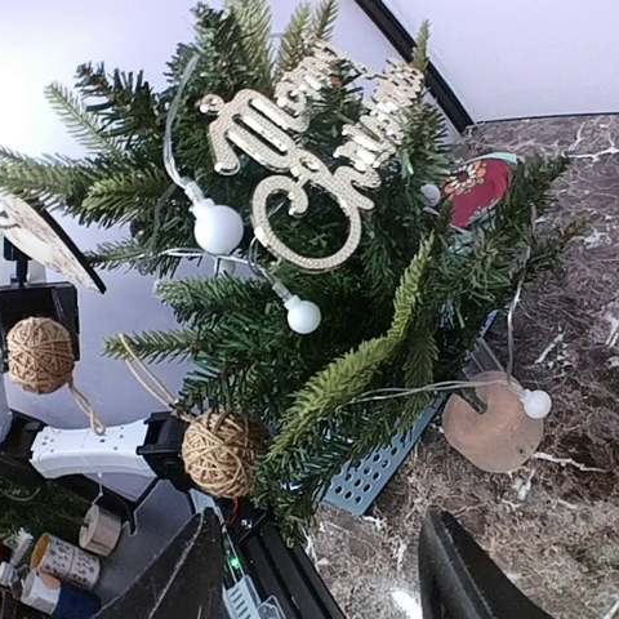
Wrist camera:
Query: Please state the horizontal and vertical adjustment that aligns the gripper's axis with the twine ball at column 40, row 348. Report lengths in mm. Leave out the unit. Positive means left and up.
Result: (182, -42)
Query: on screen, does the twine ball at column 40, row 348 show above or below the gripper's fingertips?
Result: above
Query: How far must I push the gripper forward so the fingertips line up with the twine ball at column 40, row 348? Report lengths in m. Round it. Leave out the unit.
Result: 0.15
